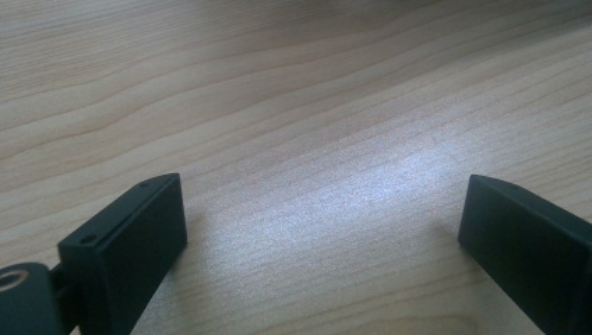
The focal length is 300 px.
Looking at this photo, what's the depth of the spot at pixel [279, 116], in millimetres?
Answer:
Around 148 mm.
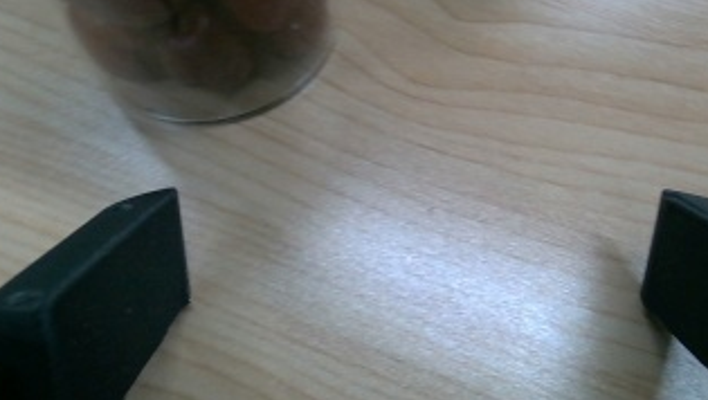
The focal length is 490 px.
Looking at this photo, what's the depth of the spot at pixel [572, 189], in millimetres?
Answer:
Around 121 mm.
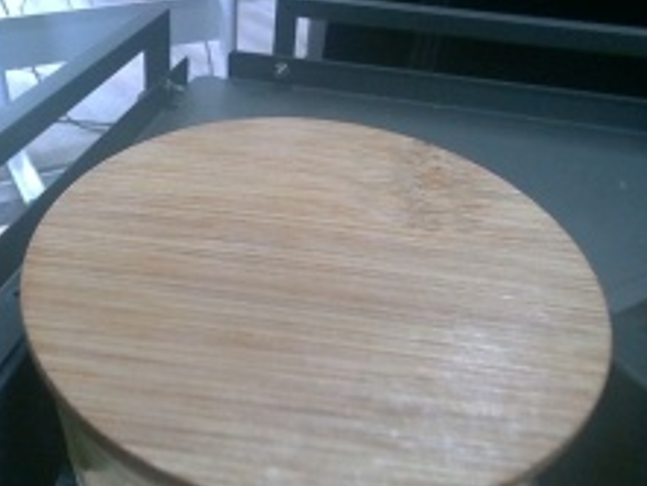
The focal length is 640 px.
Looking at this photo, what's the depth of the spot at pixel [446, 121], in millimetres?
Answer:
Around 359 mm.
